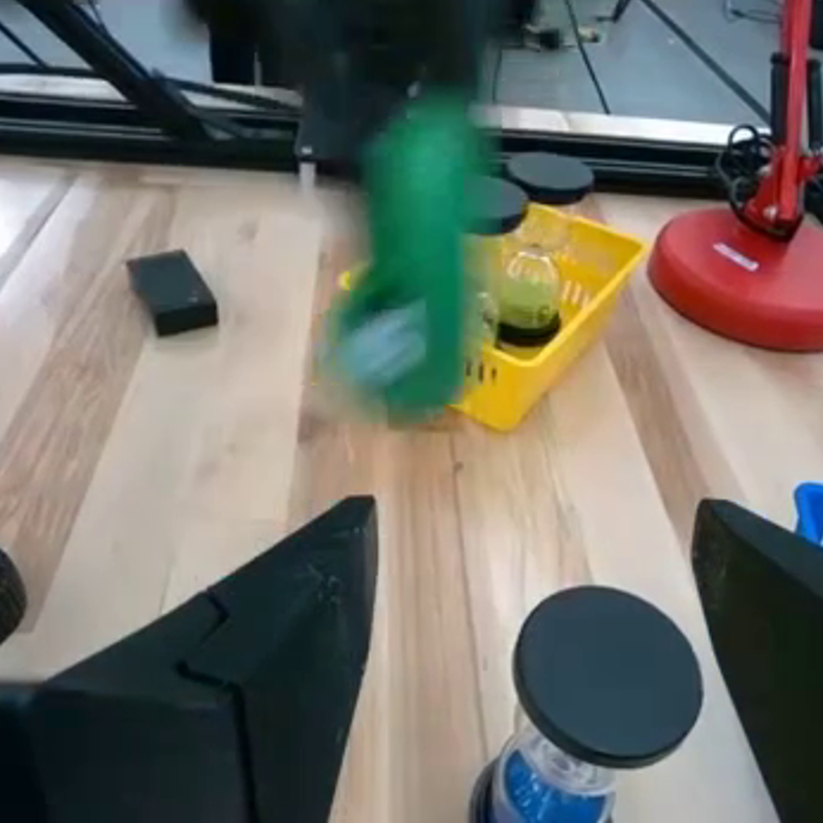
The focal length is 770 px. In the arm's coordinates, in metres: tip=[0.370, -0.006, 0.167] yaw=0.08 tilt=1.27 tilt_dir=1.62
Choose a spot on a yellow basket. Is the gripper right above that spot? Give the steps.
Yellow basket: at (514, 374)
Where the gripper would land: below the image
Offset right in the image ≈ 0.027 m
Offset up in the image ≈ 0.219 m
Image right, in the arm's axes = (cos(yaw), sin(yaw)) = (cos(0.08), sin(0.08)) = (0.997, 0.080)
Image up, in the arm's axes = (-sin(yaw), cos(yaw)) = (-0.080, 0.997)
Move = offset right × image right + offset up × image up = 0.027 × (0.997, 0.080) + 0.219 × (-0.080, 0.997) = (0.009, 0.221) m
New position = tip + move = (0.370, -0.006) + (0.009, 0.221) = (0.379, 0.215) m
Length of the move = √(0.009² + 0.221²) = 0.221 m
Lined up (within 0.02 m)? 0.221 ≥ 0.02, so no
